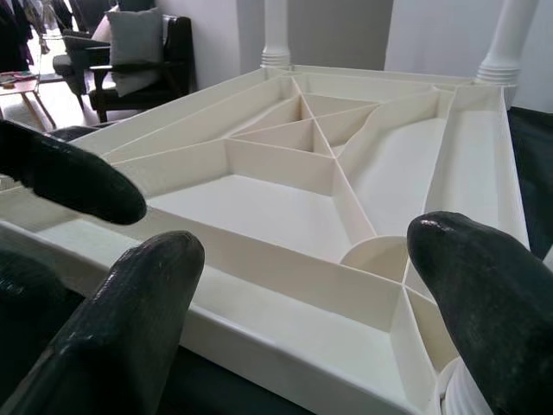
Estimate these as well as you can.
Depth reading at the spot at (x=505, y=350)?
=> roughly 6.3 cm
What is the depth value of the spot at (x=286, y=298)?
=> roughly 15.3 cm
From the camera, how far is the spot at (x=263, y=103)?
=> roughly 45.4 cm
